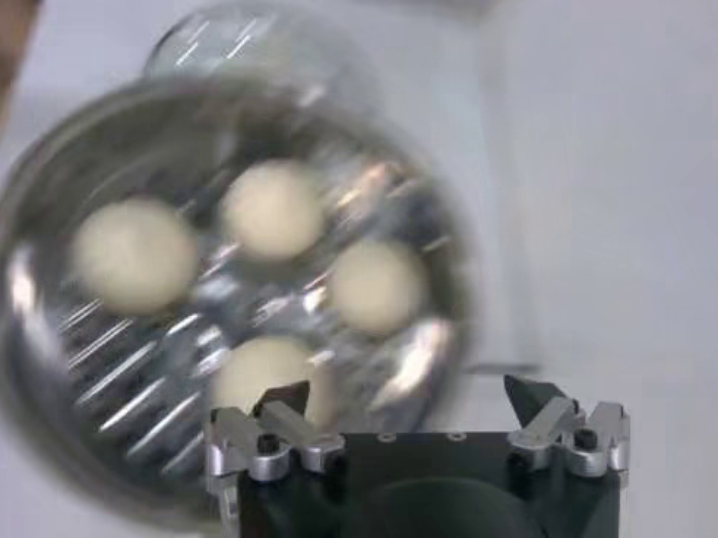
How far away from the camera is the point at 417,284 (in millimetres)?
355

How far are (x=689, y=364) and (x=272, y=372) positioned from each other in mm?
305

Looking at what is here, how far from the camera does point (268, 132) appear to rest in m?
0.396

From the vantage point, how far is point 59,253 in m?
0.337

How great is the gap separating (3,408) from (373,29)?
0.645 metres

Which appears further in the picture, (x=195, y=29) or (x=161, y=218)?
(x=195, y=29)

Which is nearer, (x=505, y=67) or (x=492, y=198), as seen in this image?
(x=492, y=198)

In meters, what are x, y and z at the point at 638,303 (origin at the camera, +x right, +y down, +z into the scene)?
(0.242, 0.030, 0.403)

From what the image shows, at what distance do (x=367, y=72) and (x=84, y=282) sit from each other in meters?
0.481

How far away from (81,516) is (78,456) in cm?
18.9

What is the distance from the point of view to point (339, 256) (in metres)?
0.368

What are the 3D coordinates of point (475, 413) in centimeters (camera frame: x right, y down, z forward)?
(12.7, 15.6, 51.5)

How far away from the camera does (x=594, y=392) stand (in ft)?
1.452

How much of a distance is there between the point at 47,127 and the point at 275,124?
0.313 m

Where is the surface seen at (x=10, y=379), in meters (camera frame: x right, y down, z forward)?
(-0.174, 0.055, 0.252)

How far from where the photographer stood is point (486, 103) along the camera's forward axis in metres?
0.693

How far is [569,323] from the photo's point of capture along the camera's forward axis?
49.0 cm

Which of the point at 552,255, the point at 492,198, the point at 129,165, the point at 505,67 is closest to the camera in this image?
the point at 129,165

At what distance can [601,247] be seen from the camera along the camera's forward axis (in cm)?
45.7

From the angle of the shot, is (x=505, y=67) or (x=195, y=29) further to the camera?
(x=505, y=67)

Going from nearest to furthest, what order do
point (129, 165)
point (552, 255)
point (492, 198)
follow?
point (129, 165), point (552, 255), point (492, 198)

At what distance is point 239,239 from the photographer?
0.358 metres

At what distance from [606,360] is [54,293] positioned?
44.6 cm
